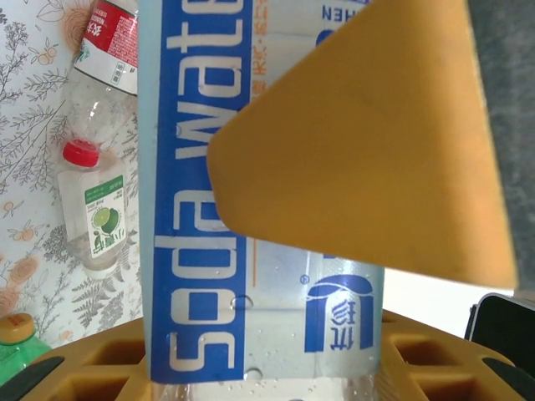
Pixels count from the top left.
Q1. If the floral cloth seen at 45,284 were pushed directly away from the centre of the photo, which way would it move in the image, left or right?
A1. Left.

Q2. Is it true that the part of the floral cloth seen at 45,284 is anywhere but the right half of the image?
A2. Yes.

